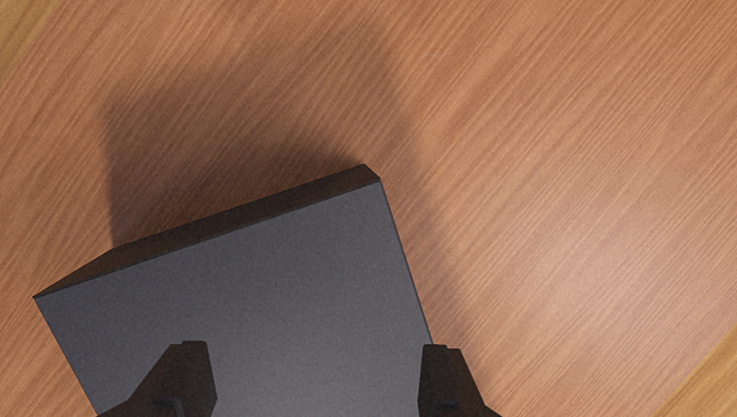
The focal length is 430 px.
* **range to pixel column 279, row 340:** 126mm
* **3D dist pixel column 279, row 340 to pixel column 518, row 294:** 108mm
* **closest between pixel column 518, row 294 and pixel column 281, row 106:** pixel column 281, row 106
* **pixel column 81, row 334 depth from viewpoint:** 119mm
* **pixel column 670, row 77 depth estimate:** 172mm
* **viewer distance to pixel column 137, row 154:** 155mm
